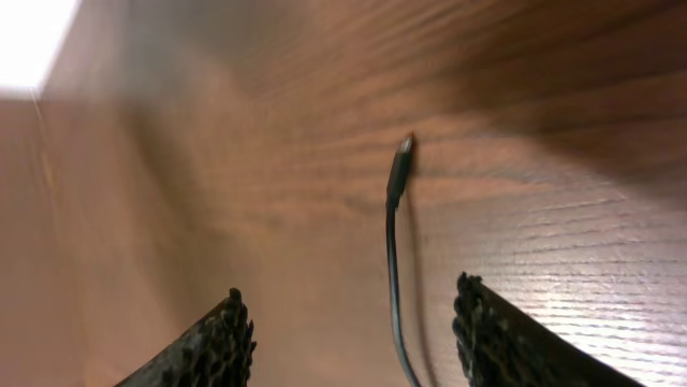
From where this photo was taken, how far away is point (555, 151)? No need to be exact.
14 cm
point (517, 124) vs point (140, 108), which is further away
point (140, 108)
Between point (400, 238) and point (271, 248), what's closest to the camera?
point (400, 238)
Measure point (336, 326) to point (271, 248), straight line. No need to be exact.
8 cm
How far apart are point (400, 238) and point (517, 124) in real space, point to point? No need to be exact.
8 cm
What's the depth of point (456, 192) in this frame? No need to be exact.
17 cm
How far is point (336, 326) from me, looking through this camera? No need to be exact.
23 cm
